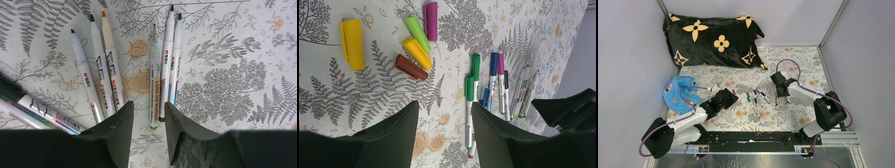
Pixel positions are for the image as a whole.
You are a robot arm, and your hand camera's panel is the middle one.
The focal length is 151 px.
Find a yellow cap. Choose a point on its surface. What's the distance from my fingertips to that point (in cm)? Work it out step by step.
Where the fingertips would meet: pixel (446, 104), depth ≈ 14.9 cm
Yellow cap: pixel (351, 43), depth ≈ 12.3 cm
Forward = object depth − fingertip depth = 12.3 − 14.9 = -2.6 cm
Right of the fingertips ≈ -7.8 cm
Down from the fingertips ≈ -5.3 cm
Total distance = √(forward² + right² + down²) = √((-2.6)² + (-7.8)² + (-5.3)²) = 9.8 cm
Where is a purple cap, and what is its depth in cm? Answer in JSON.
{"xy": [431, 21], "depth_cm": 16.5}
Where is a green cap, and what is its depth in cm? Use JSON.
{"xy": [418, 34], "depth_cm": 15.7}
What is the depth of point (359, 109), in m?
0.15
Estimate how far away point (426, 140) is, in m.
0.21
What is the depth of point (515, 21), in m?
0.29
